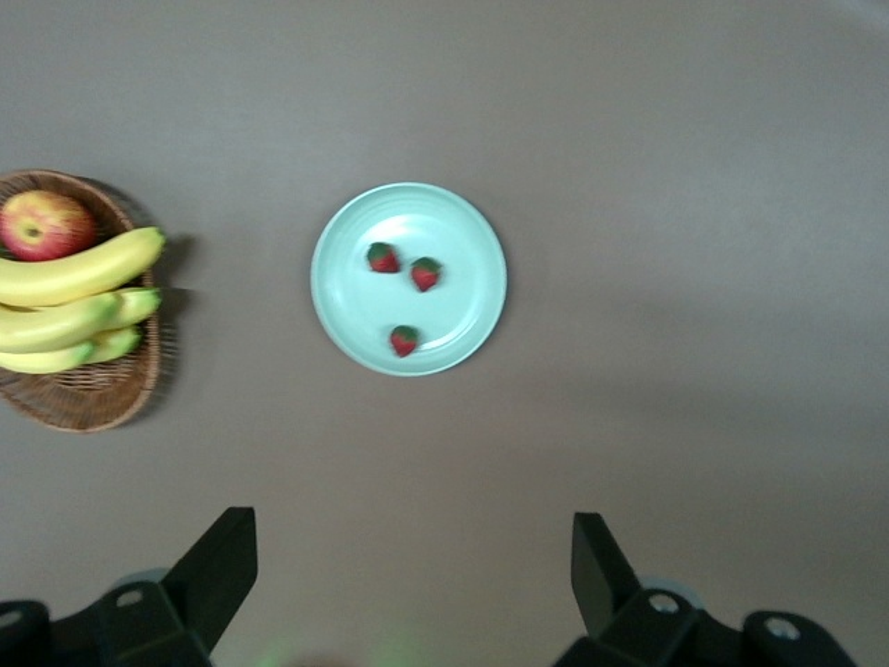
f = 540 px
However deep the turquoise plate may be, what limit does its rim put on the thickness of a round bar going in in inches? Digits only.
7.5
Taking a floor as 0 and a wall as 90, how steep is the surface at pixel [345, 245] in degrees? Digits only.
23
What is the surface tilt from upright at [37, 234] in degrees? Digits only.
76
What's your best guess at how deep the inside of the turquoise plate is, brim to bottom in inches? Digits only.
0.7
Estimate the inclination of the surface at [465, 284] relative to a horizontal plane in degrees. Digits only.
3
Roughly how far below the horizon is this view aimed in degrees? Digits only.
78
